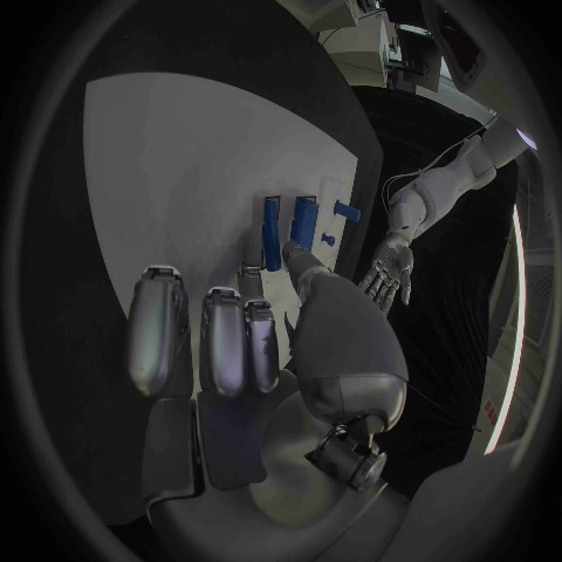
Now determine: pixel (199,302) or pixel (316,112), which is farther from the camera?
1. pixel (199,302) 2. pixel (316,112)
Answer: 2
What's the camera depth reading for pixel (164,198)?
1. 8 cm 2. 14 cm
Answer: 1
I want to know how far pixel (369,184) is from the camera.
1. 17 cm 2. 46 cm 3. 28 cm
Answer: 2
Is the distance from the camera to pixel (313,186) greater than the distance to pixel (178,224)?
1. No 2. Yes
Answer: 2
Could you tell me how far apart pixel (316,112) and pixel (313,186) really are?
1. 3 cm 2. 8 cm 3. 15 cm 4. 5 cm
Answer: 2
